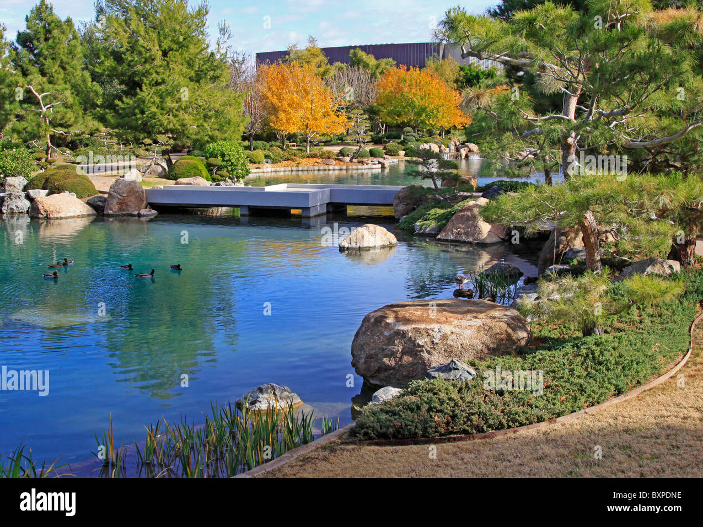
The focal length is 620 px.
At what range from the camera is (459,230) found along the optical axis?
58.7 feet

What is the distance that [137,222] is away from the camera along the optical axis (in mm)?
21771

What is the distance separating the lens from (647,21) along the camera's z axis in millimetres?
8904

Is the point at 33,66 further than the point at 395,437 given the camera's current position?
Yes

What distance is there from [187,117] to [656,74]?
84.2 feet

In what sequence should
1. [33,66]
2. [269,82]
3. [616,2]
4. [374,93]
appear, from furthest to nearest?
[374,93]
[269,82]
[33,66]
[616,2]

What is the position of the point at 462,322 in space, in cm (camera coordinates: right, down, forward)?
(138, 73, 766)

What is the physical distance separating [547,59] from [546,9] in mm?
811

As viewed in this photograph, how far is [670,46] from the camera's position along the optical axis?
8.28 meters

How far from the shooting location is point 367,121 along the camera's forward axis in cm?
5763

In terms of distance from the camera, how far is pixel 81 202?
23064 millimetres

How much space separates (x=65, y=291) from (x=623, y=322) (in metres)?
10.0

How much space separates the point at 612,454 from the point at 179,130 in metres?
29.0

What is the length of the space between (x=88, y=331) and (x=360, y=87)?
55707 mm

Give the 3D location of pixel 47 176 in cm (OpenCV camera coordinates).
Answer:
(-1223, -351, 2473)

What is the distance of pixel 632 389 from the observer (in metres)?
6.07

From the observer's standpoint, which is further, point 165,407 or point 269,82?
point 269,82

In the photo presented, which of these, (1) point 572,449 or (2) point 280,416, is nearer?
(1) point 572,449

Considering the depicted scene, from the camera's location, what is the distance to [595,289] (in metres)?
7.28

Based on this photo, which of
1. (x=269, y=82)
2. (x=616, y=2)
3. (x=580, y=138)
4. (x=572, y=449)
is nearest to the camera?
(x=572, y=449)

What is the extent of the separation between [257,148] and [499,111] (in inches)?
1511

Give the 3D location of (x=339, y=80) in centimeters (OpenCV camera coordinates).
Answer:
(-121, -1822, 6140)

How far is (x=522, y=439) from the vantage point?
504 centimetres
